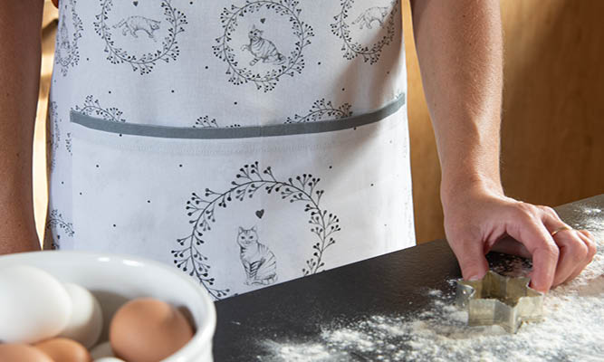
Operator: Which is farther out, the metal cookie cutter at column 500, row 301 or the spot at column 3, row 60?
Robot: The spot at column 3, row 60.
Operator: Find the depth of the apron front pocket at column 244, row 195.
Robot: Approx. 1.176m.
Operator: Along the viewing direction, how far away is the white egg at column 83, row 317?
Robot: Approx. 0.737m.
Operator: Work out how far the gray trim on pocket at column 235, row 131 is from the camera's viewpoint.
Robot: Approx. 1.165m.
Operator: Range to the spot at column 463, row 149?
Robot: Approx. 1.181m.
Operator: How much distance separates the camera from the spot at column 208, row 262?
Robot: Approx. 1.187m.
